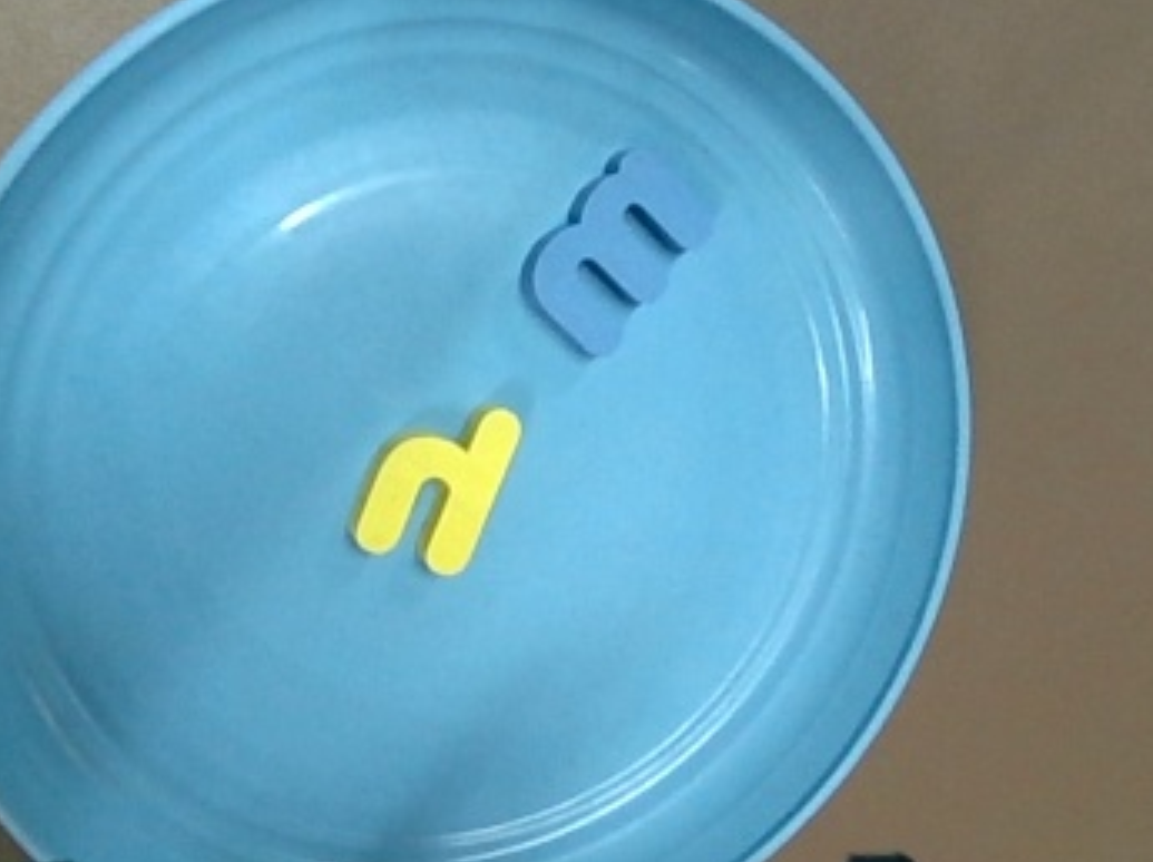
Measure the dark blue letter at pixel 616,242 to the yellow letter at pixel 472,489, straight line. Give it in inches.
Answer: 2.1 inches
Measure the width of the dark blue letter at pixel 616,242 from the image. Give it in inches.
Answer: 0.9 inches
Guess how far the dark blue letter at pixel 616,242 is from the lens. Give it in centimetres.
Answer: 24.3 centimetres
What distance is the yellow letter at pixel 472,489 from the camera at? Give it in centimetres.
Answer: 24.2 centimetres
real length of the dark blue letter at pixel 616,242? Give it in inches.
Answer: 1.5 inches
